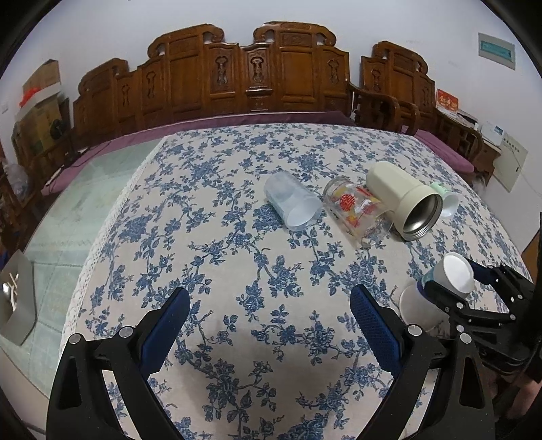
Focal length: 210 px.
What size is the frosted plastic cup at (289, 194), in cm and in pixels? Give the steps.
Actual size ≈ 9.7 cm
Endpoints: (275, 172), (311, 225)
Size in the image = sqrt((311 - 275)^2 + (225 - 172)^2) = 64 px
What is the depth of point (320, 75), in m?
1.034
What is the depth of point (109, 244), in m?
0.282
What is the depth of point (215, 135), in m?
0.581
